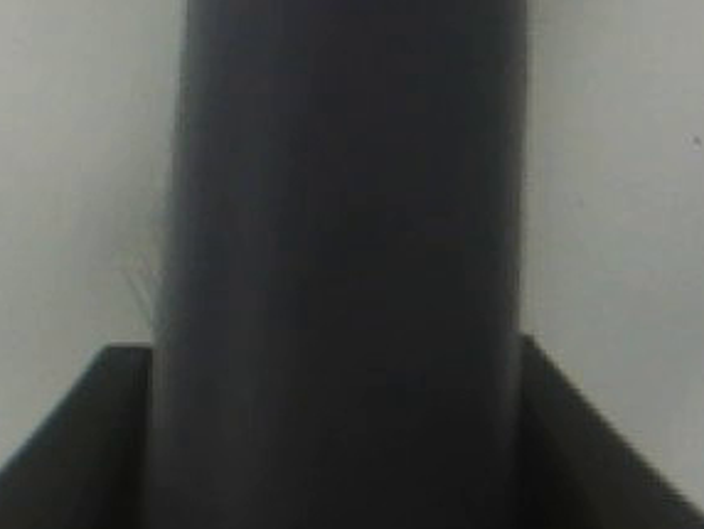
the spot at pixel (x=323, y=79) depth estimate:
0.094m
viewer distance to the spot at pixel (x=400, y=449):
0.095m
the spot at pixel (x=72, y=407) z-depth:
0.103m
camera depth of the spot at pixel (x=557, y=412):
0.104m
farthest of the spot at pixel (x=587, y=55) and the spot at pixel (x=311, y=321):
the spot at pixel (x=587, y=55)
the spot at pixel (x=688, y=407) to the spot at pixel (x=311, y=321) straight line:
0.149m
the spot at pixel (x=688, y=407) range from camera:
0.227m
